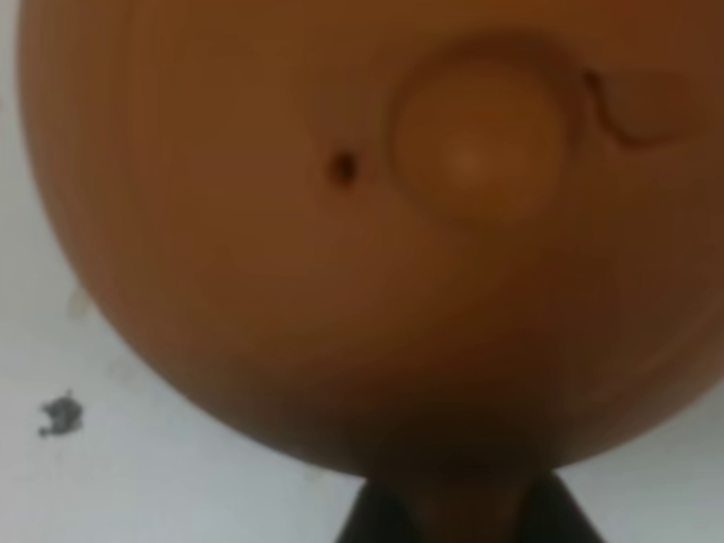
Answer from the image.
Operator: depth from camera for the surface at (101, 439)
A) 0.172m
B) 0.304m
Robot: A)
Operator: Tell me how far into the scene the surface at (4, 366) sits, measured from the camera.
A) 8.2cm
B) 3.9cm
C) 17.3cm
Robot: C)
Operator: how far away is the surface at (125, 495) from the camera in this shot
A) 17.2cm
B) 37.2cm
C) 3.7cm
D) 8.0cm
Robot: A)
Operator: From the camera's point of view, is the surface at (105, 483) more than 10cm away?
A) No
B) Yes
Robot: B)
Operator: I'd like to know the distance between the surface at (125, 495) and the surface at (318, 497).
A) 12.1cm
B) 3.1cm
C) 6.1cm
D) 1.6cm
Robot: B)
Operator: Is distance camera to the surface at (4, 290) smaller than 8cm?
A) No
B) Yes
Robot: A)
